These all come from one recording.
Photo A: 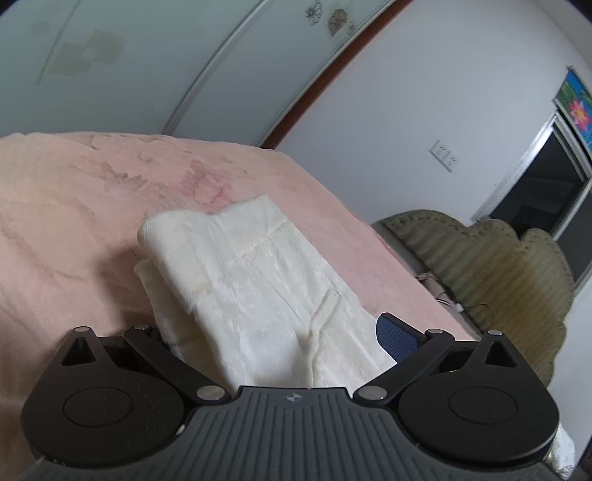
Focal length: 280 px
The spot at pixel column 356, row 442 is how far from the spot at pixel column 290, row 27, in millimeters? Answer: about 1119 millimetres
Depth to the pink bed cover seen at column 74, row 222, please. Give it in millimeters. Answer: about 115 millimetres
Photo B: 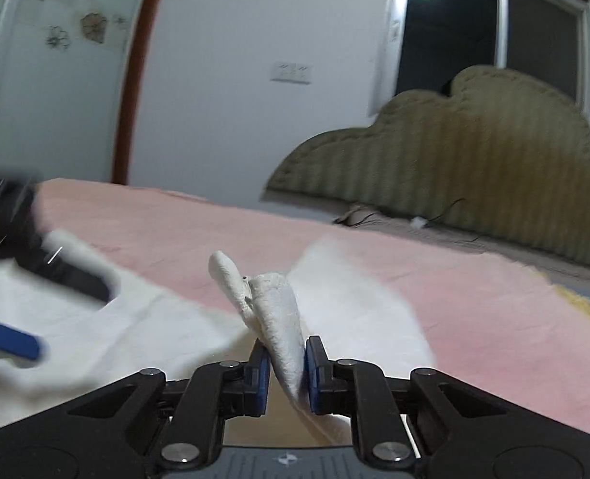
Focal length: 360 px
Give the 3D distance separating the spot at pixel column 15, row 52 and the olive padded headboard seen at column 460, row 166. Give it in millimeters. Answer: about 1697 millimetres
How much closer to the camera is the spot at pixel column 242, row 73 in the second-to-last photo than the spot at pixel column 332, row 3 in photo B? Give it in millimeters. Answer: 535 millimetres
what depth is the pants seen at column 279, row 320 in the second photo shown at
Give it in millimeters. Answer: about 118 millimetres
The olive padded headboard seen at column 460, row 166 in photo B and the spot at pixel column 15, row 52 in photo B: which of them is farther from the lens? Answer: the olive padded headboard seen at column 460, row 166 in photo B
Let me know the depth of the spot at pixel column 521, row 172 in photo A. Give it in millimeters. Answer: about 1208 millimetres
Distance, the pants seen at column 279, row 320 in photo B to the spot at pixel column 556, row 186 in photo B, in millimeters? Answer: about 1699 millimetres
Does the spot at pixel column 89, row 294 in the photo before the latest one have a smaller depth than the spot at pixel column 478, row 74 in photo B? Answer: yes
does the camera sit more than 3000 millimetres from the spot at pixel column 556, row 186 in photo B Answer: no
